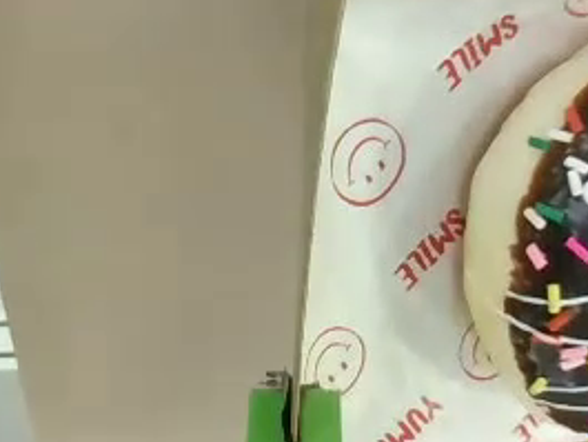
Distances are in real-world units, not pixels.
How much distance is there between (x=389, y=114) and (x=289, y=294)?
311 mm

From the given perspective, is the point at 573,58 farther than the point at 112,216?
No

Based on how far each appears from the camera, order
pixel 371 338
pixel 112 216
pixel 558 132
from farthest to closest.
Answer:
pixel 112 216 > pixel 371 338 > pixel 558 132

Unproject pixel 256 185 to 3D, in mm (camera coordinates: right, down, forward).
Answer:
(-20, -19, 430)

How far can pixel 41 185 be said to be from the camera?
42.6cm

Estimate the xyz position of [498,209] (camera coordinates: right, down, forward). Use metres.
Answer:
(0.038, -0.002, 0.148)

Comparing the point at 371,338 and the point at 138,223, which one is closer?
the point at 371,338

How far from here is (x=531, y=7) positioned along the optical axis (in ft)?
0.492

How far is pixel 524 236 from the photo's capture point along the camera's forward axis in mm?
143

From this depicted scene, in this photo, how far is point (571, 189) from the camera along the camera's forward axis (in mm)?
139

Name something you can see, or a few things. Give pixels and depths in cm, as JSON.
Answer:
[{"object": "liner paper", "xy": [393, 169], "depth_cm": 15.5}]

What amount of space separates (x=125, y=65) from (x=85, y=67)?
21 millimetres

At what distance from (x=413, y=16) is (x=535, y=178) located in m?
0.038

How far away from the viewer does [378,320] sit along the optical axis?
0.535 ft

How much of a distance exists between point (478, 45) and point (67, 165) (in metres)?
0.314

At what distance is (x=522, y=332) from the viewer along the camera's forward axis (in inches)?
5.87

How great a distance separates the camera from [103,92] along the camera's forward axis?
16.03 inches

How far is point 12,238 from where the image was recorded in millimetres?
438
